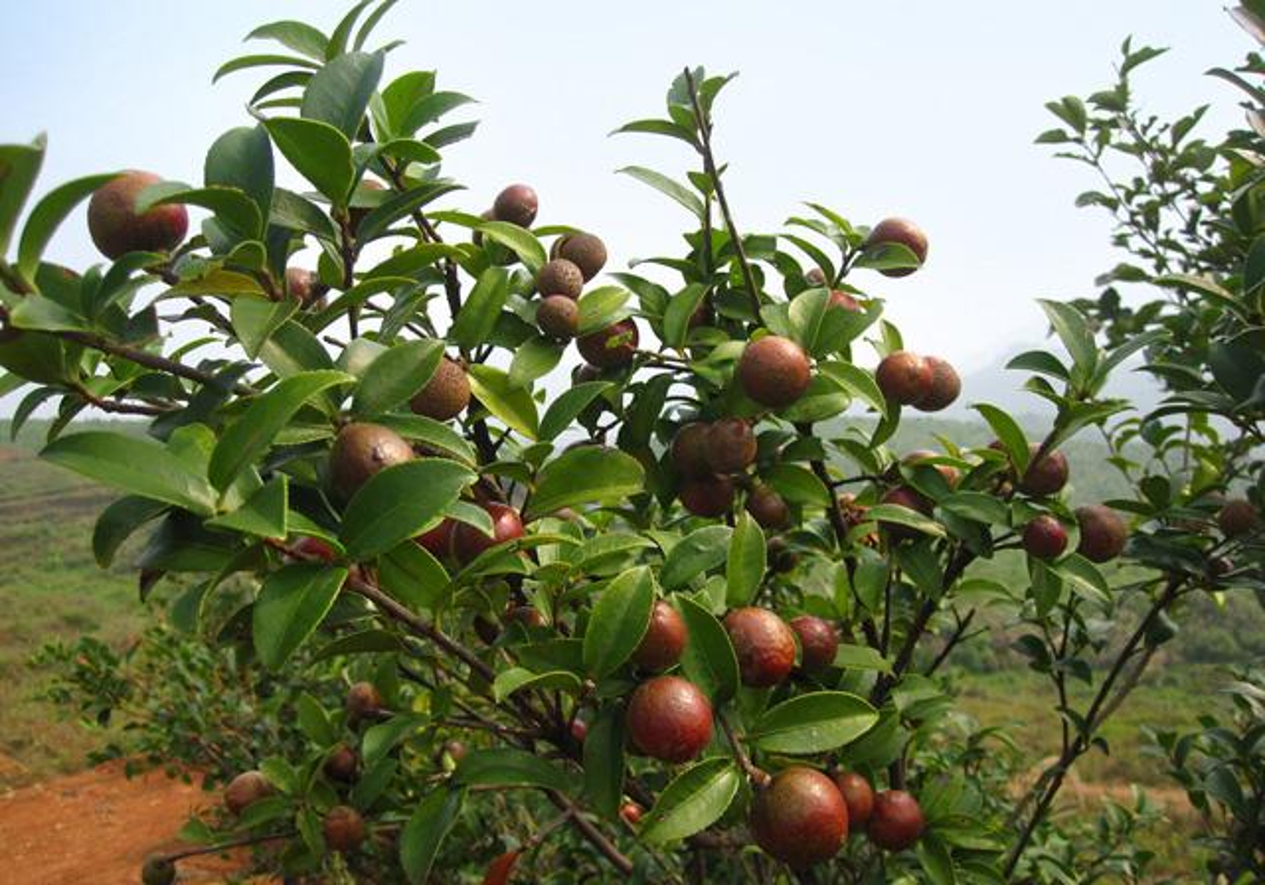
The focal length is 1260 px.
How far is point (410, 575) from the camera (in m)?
0.468
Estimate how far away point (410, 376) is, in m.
0.465
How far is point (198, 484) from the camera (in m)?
0.409
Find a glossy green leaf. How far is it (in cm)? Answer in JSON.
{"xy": [293, 609], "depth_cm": 40.6}
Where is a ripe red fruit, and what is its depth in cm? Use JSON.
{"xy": [133, 224], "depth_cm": 49.1}
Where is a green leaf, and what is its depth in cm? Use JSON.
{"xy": [133, 469], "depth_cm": 39.5}
